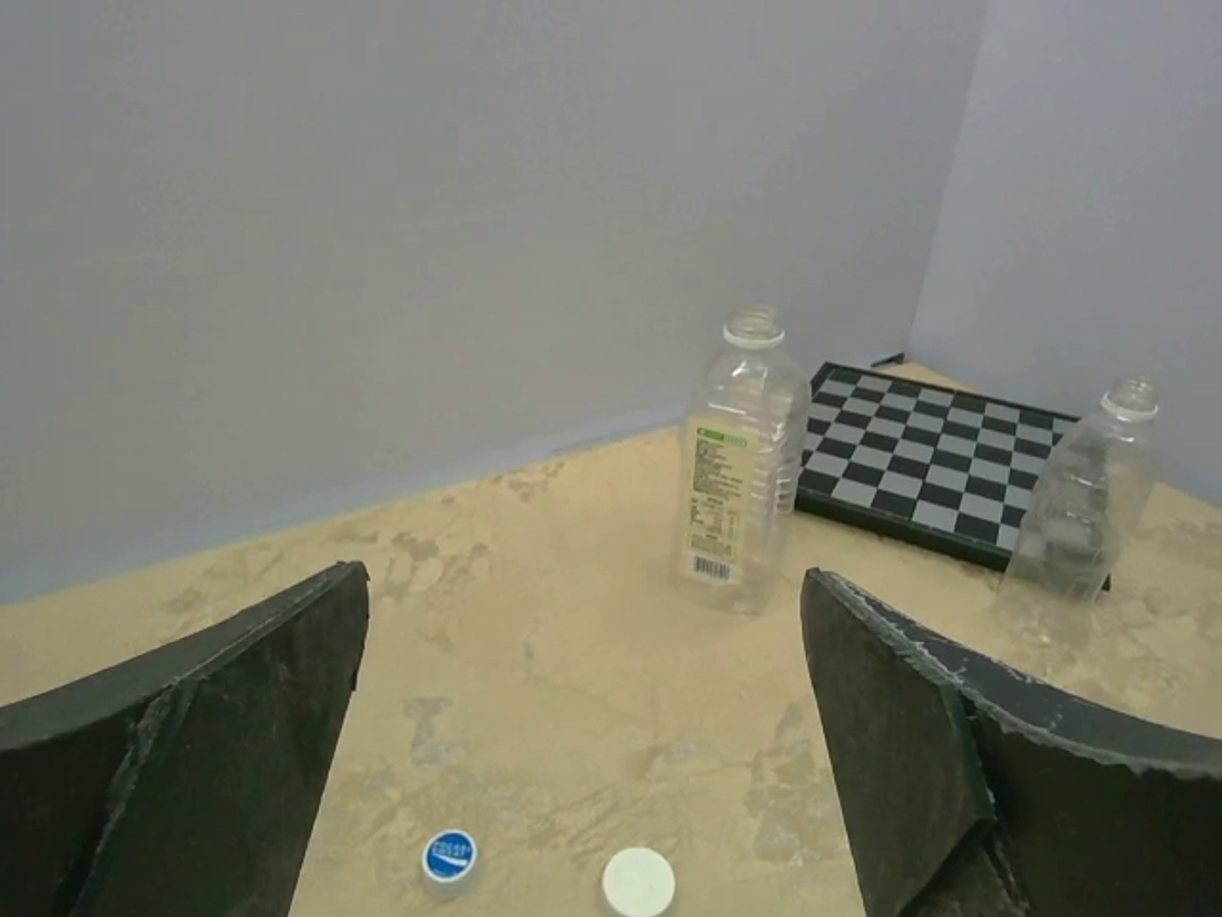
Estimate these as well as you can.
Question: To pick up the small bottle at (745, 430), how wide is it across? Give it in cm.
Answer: Around 8.7 centimeters

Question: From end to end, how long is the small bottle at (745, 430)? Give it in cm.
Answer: Around 22.9 centimeters

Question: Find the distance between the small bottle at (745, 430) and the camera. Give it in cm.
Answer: Around 49.6 centimeters

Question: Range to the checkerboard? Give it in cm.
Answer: Around 73.0 centimeters

